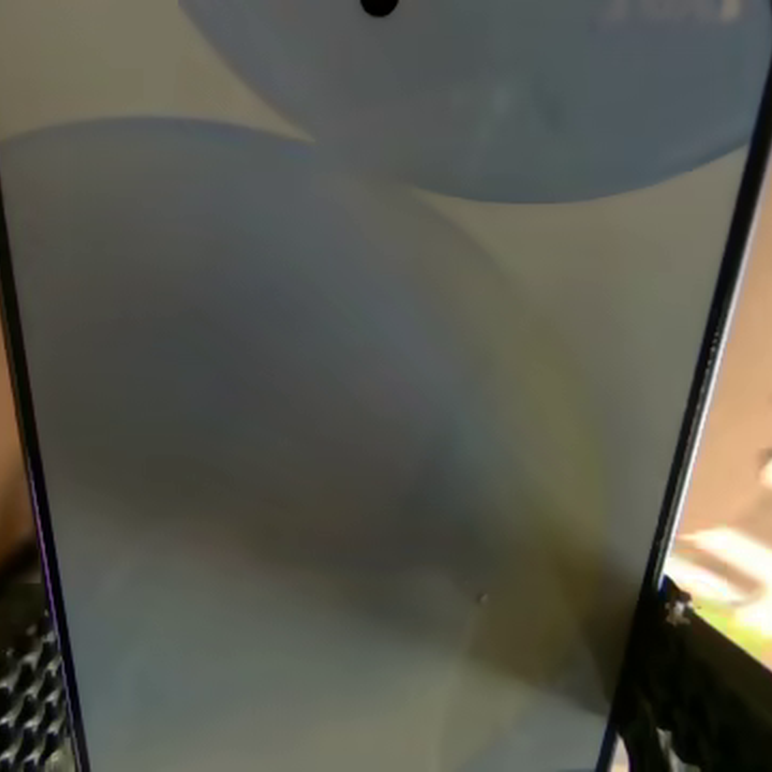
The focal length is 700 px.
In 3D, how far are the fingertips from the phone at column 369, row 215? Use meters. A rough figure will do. Approximately 0.06 m.
